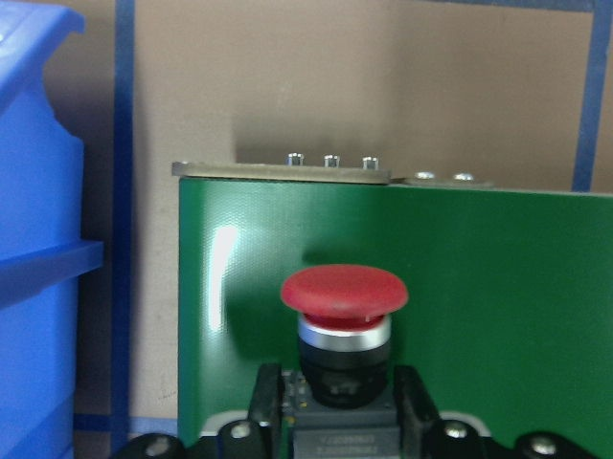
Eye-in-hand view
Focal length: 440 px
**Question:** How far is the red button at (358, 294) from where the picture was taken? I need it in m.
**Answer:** Roughly 0.136 m

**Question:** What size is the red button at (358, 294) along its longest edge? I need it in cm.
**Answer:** Roughly 4.0 cm

